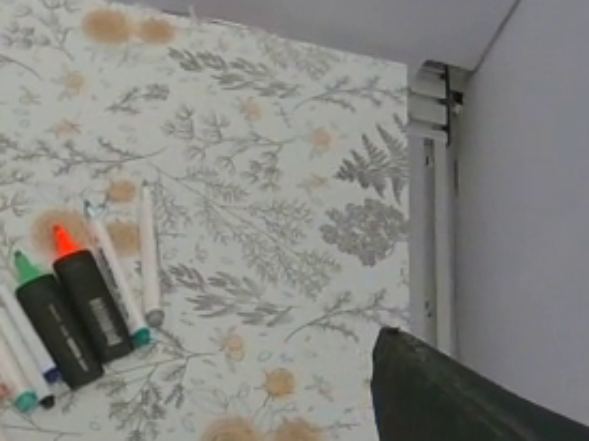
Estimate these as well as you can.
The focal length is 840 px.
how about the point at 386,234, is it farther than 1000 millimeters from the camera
no
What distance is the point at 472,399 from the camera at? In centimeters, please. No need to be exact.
11 centimeters
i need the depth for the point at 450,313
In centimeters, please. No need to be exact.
61 centimeters
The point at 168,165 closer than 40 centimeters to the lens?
no
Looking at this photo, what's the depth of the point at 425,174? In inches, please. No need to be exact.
27 inches
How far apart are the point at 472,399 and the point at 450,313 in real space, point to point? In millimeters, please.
509 millimeters
